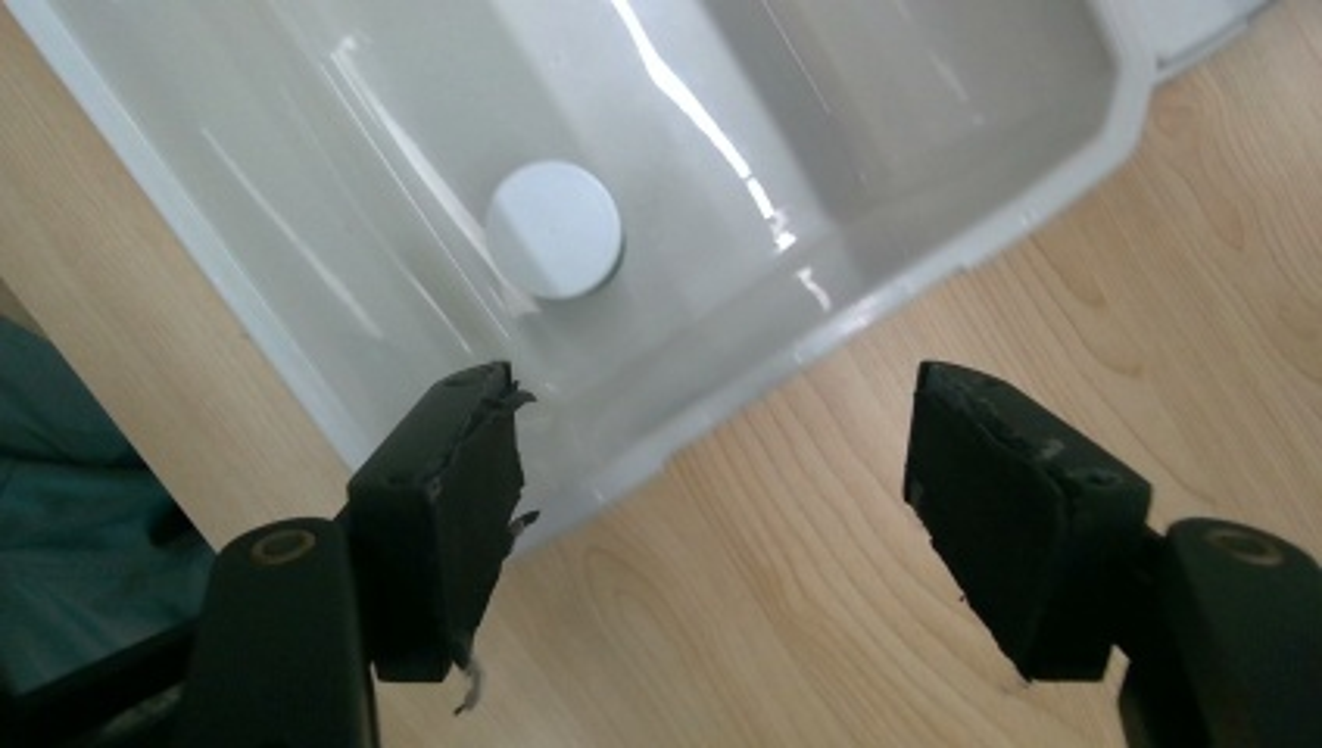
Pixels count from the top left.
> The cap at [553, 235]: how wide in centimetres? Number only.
4.0
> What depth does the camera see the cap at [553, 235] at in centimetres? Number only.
20.2
